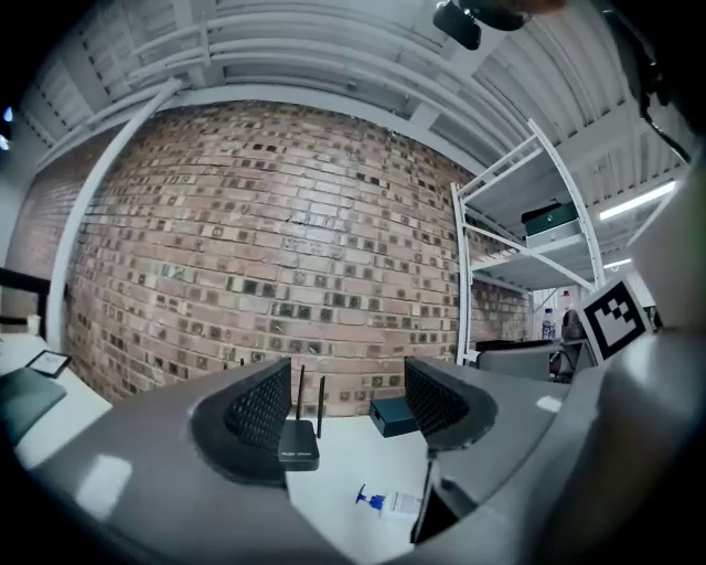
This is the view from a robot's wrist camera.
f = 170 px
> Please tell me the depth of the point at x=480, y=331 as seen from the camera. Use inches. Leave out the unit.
31.4
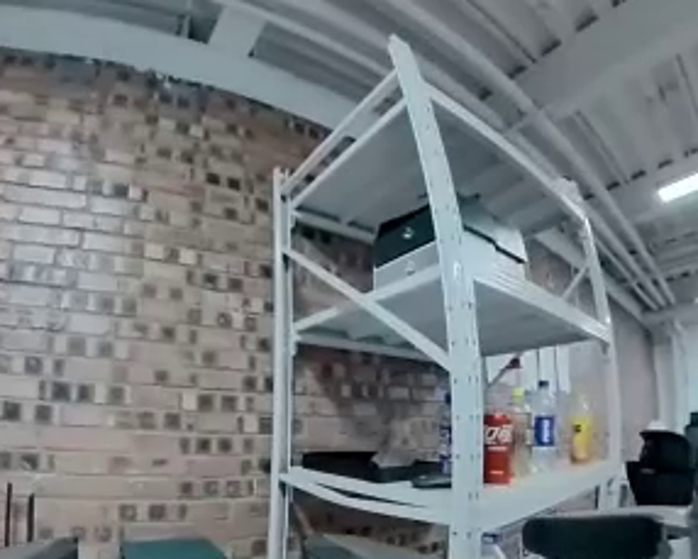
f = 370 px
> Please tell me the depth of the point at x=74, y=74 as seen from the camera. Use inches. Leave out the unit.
38.8
